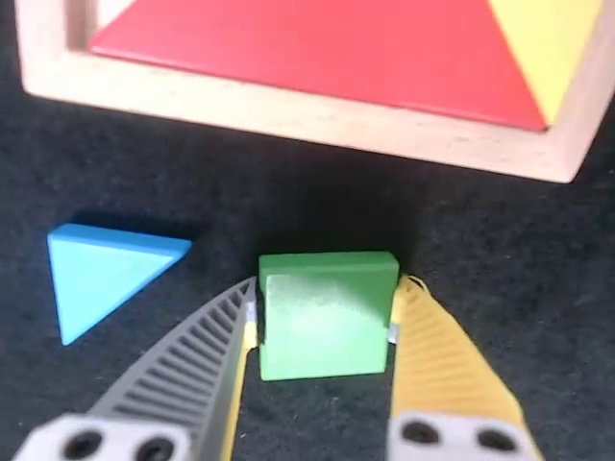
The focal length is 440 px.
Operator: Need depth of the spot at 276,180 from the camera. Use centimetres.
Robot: 10.4 cm.
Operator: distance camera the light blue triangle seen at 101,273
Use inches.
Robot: 4.3 in.
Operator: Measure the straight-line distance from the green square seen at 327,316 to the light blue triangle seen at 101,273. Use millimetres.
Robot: 58 mm.
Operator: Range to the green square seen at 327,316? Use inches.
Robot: 4.5 in.
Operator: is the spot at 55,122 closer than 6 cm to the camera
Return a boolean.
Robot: False
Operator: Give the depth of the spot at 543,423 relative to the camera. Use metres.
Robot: 0.131 m.
